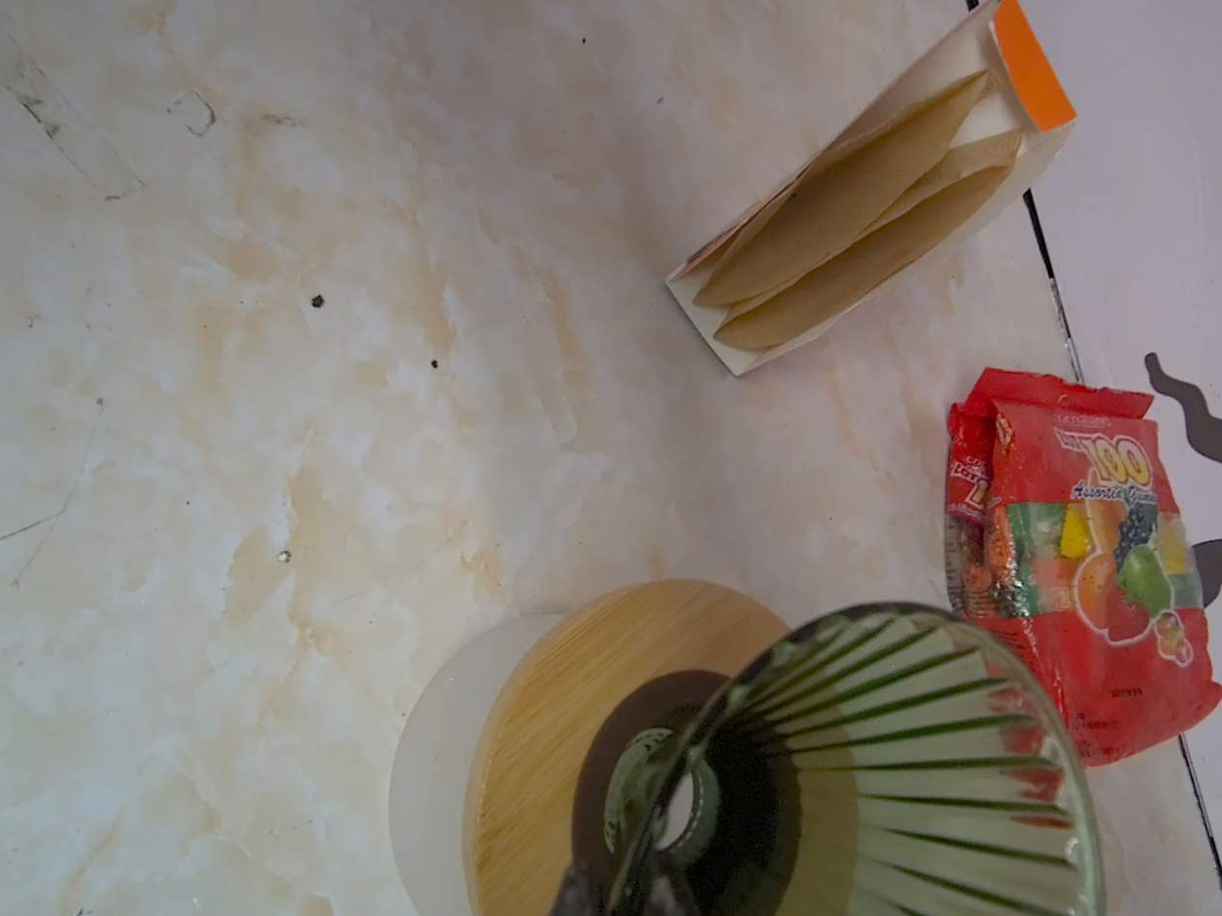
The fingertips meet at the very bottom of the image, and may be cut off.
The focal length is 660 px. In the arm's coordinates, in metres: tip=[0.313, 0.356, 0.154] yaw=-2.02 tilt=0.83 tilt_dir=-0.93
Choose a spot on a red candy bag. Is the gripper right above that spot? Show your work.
Red candy bag: pixel (1078, 584)
Going straight down, the gripper lands at: (515, 835)
Offset right in the picture ~ 0.300 m
Offset up in the picture ~ 0.073 m
Picture right, in the arm's axes = (cos(yaw), sin(yaw)) = (cos(-2.02), sin(-2.02)) = (-0.434, -0.901)
Picture up, in the arm's axes = (-sin(yaw), cos(yaw)) = (0.901, -0.434)
Move = offset right * picture right + offset up * picture up = 0.300 * (-0.434, -0.901) + 0.073 * (0.901, -0.434) = (-0.064, -0.302) m
New position = tip + move = (0.313, 0.356) + (-0.064, -0.302) = (0.249, 0.054) m
Length of the move = sqrt((-0.064)**2 + (-0.302)**2) = 0.309 m
Lined up (within 0.02 m)? 0.309 >= 0.02, so no
